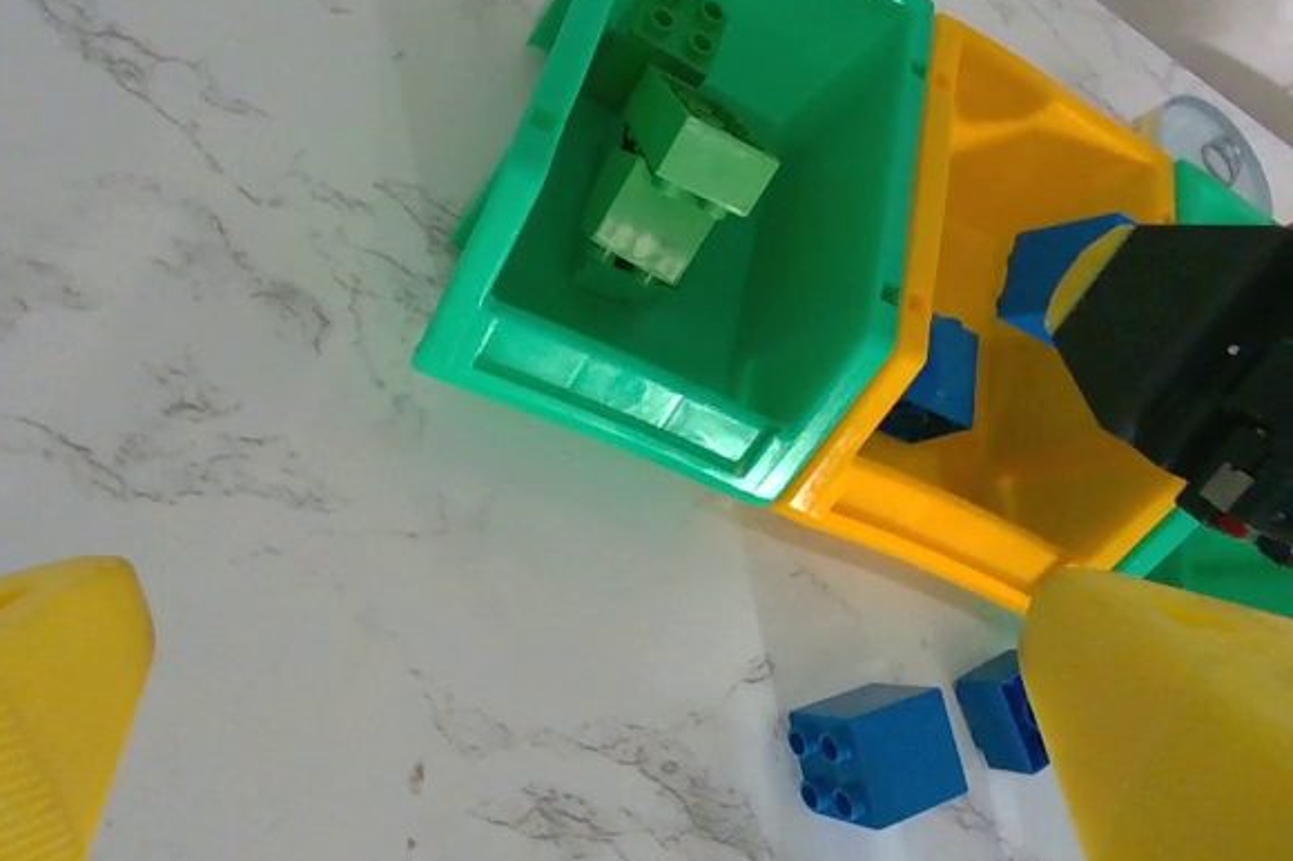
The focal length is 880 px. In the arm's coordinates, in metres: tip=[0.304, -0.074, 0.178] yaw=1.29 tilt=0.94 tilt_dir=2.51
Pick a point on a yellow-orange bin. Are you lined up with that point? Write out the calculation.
Yellow-orange bin: at (1008, 498)
Going straight down, the gripper lands at: (325, 631)
Error right in the picture ≈ 0.246 m
Error up in the picture ≈ 0.053 m
Picture right, in the arm's axes = (cos(yaw), sin(yaw)) = (cos(1.29), sin(1.29)) = (0.277, 0.961)
Picture up, in the arm's axes = (-sin(yaw), cos(yaw)) = (-0.961, 0.277)
Move = error right × picture right + error up × picture up = 0.246 × (0.277, 0.961) + 0.053 × (-0.961, 0.277) = (0.017, 0.251) m
New position = tip + move = (0.304, -0.074) + (0.017, 0.251) = (0.321, 0.177) m
Length of the move = √(0.017² + 0.251²) = 0.252 m
Lined up (within 0.02 m)? 0.252 ≥ 0.02, so no
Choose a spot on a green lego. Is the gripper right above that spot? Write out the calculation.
Green lego: at (696, 146)
Going straight down, the gripper lands at: (325, 631)
Error right in the picture ≈ 0.073 m
Error up in the picture ≈ 0.129 m
Picture right, in the arm's axes = (cos(yaw), sin(yaw)) = (cos(1.29), sin(1.29)) = (0.277, 0.961)
Picture up, in the arm's axes = (-sin(yaw), cos(yaw)) = (-0.961, 0.277)
Move = error right × picture right + error up × picture up = 0.073 × (0.277, 0.961) + 0.129 × (-0.961, 0.277) = (-0.104, 0.106) m
New position = tip + move = (0.304, -0.074) + (-0.104, 0.106) = (0.200, 0.032) m
Length of the move = √((-0.104)² + 0.106²) = 0.148 m
Lined up (within 0.02 m)? 0.148 ≥ 0.02, so no
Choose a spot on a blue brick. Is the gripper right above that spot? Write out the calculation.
Blue brick: at (1042, 253)
Going straight down, the gripper lands at: (325, 631)
Error right in the picture ≈ 0.206 m
Error up in the picture ≈ 0.123 m
Picture right, in the arm's axes = (cos(yaw), sin(yaw)) = (cos(1.29), sin(1.29)) = (0.277, 0.961)
Picture up, in the arm's axes = (-sin(yaw), cos(yaw)) = (-0.961, 0.277)
Move = error right × picture right + error up × picture up = 0.206 × (0.277, 0.961) + 0.123 × (-0.961, 0.277) = (-0.061, 0.232) m
New position = tip + move = (0.304, -0.074) + (-0.061, 0.232) = (0.243, 0.158) m
Length of the move = √((-0.061)² + 0.232²) = 0.240 m
Lined up (within 0.02 m)? 0.240 ≥ 0.02, so no
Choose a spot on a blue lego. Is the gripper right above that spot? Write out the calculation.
Blue lego: at (875, 748)
Going straight down, the gripper lands at: (325, 631)
Error right in the picture ≈ 0.160 m
Error up in the picture ≈ -0.030 m
Picture right, in the arm's axes = (cos(yaw), sin(yaw)) = (cos(1.29), sin(1.29)) = (0.277, 0.961)
Picture up, in the arm's axes = (-sin(yaw), cos(yaw)) = (-0.961, 0.277)
Move = error right × picture right + error up × picture up = 0.160 × (0.277, 0.961) + (-0.030) × (-0.961, 0.277) = (0.073, 0.145) m
New position = tip + move = (0.304, -0.074) + (0.073, 0.145) = (0.377, 0.071) m
Length of the move = √(0.073² + 0.145²) = 0.162 m
Lined up (within 0.02 m)? 0.162 ≥ 0.02, so no
